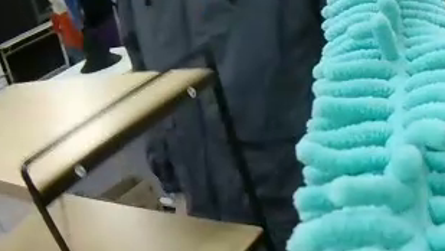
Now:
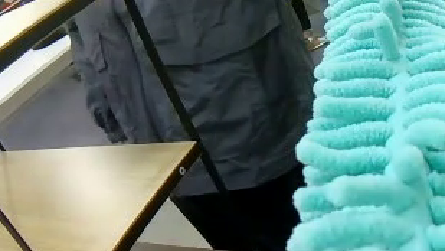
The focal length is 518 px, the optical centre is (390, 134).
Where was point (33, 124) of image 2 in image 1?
hidden
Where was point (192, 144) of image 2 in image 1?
[259, 231]
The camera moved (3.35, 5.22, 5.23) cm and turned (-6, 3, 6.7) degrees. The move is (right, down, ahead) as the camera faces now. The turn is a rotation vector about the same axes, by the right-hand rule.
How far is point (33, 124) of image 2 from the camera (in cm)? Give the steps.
Same point in image 1: hidden, so can't triangulate
Depth by eye ≈ 346.9 cm
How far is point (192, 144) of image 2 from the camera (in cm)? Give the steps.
Same point in image 1: (259, 231)
Lens distortion: too large to triangulate
Depth by eye ≈ 46.8 cm
